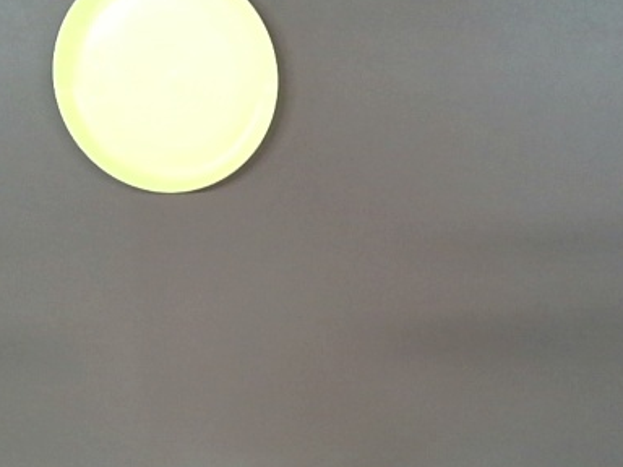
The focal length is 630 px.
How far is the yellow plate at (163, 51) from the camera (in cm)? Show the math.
True span ≈ 18.3 cm
Edge pixels: (54, 76), (276, 76)
Apparent span = 276 − 54 = 222 px
Distance = focal length × true span / apparent span = 630 × 18.3 / 222 = 51.9 cm
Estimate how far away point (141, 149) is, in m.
0.55
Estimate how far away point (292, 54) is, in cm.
52.8
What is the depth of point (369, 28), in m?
0.52
